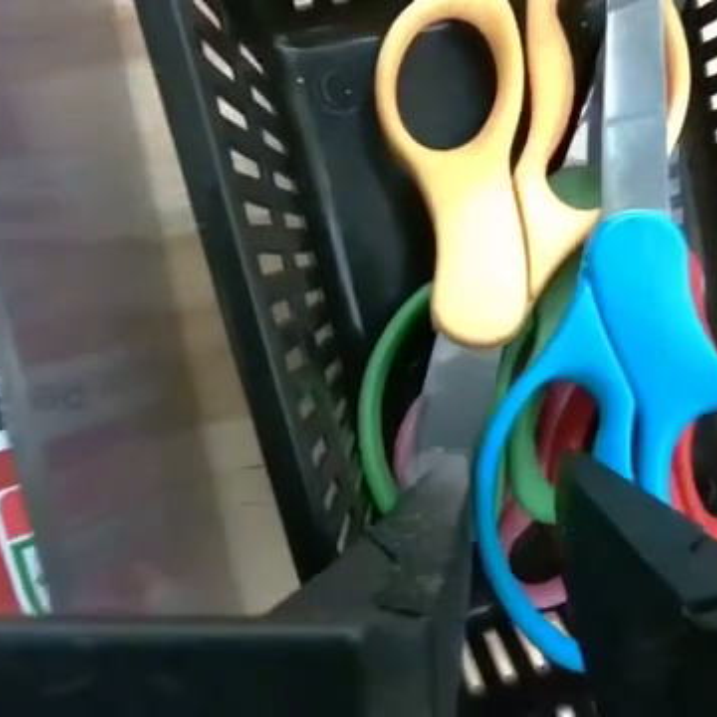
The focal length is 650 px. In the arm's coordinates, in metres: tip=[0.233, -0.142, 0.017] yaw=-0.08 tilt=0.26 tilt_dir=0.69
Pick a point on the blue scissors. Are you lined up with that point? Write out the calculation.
Blue scissors: pixel (648, 379)
Going straight down, the gripper lands at: (500, 462)
Error right in the image ≈ 0.023 m
Error up in the image ≈ 0.016 m
Image right, in the arm's axes = (cos(yaw), sin(yaw)) = (cos(-0.08), sin(-0.08)) = (0.997, -0.080)
Image up, in the arm's axes = (-sin(yaw), cos(yaw)) = (0.080, 0.997)
Move = error right × image right + error up × image up = 0.023 × (0.997, -0.080) + 0.016 × (0.080, 0.997) = (0.024, 0.014) m
Goal = tip + move = (0.233, -0.142) + (0.024, 0.014) = (0.257, -0.128) m
Length of the move = √(0.024² + 0.014²) = 0.028 m
Lined up (within 0.02 m)? 0.028 ≥ 0.02, so no
